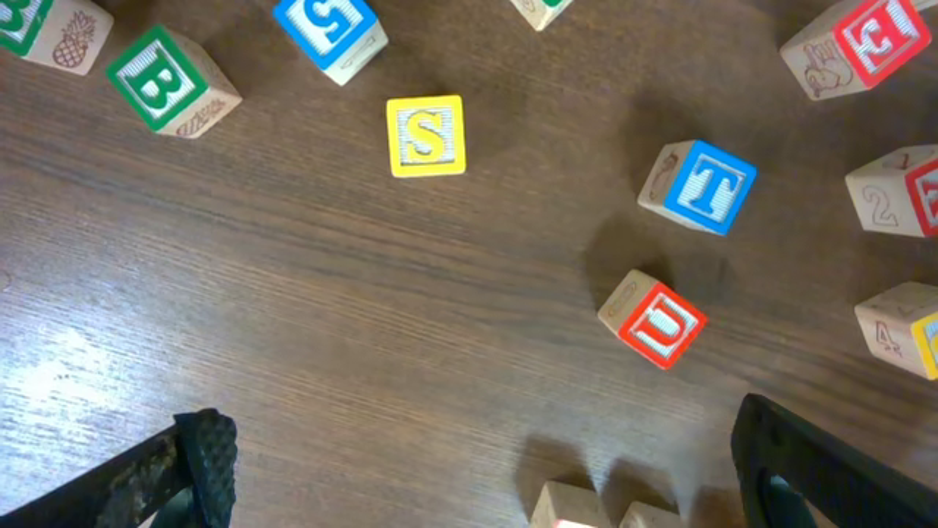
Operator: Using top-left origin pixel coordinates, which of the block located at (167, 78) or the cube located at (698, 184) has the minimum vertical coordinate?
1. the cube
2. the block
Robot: 2
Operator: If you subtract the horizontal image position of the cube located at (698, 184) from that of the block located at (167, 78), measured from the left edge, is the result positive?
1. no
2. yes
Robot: 1
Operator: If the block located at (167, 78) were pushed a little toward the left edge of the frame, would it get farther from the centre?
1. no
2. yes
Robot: 2
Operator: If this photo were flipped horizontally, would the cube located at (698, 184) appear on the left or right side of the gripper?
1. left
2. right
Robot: 1
